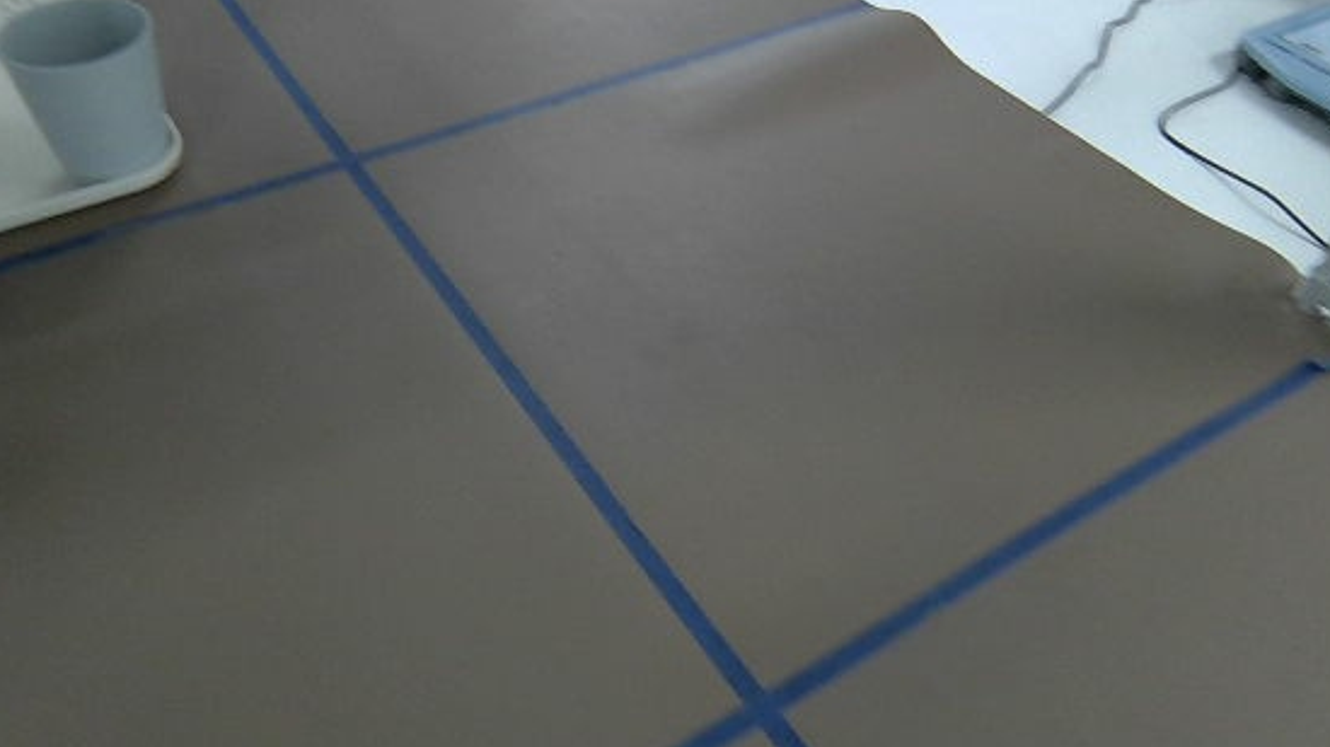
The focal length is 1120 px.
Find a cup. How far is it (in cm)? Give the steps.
Location: (78, 56)
Opposite edges: (62, 0), (120, 175)
Size in the image = √((120 - 62)² + (175 - 0)²) = 184 px
Real size ≈ 9.7 cm
Distance from the camera = focal length × real size / size in the image = 1120 × 9.7 / 184 = 59.0 cm
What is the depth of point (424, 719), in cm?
40.8
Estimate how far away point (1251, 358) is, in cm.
55.5
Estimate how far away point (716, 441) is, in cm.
50.8
